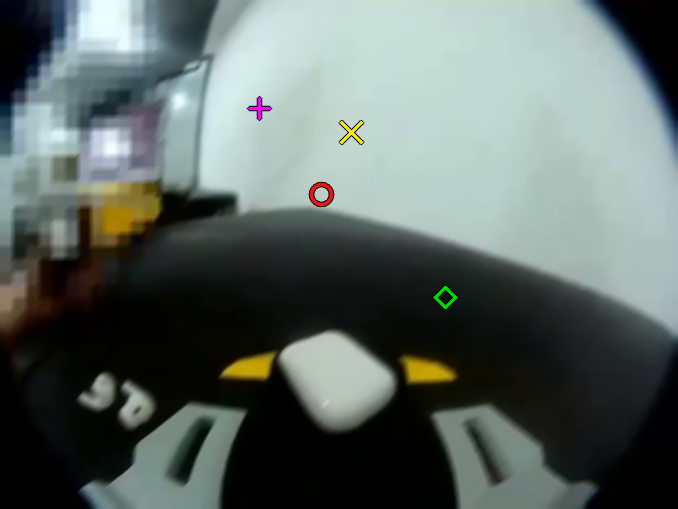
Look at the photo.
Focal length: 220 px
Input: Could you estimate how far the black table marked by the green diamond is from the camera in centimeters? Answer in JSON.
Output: {"estimate_cm": 20.2}
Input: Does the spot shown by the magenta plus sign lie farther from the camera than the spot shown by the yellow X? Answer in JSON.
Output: {"estimate": true}
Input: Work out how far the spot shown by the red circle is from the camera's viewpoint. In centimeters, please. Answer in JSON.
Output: {"estimate_cm": 66.5}
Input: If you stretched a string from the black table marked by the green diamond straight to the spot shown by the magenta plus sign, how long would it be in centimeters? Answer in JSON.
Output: {"estimate_cm": 104.2}
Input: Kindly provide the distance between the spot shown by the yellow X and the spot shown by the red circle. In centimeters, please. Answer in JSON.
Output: {"estimate_cm": 21.3}
